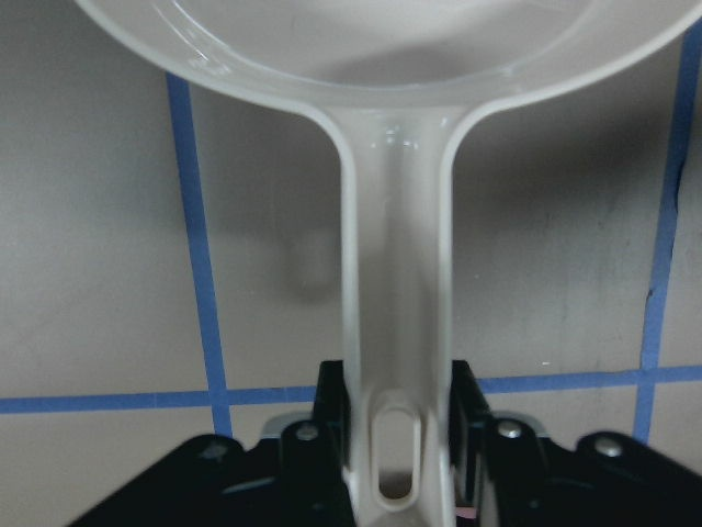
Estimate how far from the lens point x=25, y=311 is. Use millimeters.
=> About 265mm.
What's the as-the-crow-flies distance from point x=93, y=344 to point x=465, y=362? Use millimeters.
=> Best guess: 211mm.
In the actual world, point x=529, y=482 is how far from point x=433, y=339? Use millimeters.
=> approx 69mm
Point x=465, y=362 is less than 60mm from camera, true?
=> nope
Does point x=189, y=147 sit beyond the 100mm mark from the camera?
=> yep
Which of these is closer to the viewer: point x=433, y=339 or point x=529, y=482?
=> I'd say point x=529, y=482.
